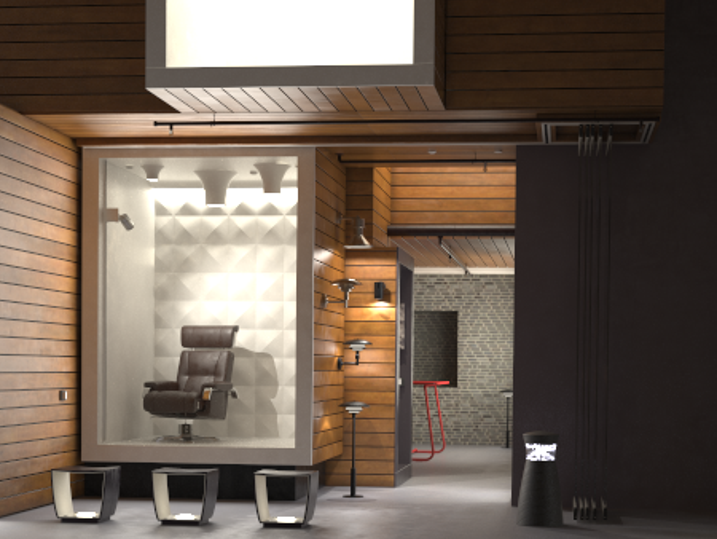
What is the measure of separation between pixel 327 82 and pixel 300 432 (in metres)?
3.37

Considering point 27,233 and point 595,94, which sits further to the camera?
point 27,233

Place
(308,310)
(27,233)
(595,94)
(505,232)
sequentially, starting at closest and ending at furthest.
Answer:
(595,94), (27,233), (308,310), (505,232)

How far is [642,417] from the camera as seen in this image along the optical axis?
11605 millimetres

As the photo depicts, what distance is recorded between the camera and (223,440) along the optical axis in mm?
12901

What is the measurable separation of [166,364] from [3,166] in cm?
360

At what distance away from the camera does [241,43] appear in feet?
38.3

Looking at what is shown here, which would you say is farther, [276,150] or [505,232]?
[505,232]

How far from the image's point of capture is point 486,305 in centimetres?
2126

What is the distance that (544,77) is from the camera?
10508 millimetres

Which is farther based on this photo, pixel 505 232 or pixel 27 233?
pixel 505 232

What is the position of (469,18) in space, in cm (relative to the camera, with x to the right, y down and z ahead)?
(82, -184, 1062)

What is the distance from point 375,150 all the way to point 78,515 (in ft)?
14.0

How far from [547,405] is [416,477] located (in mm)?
3317

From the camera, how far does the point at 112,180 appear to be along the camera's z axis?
1263 centimetres

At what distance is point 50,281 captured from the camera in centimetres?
1158

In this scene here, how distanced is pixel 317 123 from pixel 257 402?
12.3 ft

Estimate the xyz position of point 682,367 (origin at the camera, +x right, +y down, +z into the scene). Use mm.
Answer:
(2684, 808, 11588)

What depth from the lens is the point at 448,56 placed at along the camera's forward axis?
10.6 metres

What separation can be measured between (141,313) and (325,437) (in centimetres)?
224

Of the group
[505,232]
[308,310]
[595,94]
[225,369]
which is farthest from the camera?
[505,232]

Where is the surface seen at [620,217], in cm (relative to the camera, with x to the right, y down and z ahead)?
(218, -43, 1175)

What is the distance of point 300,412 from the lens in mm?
11874
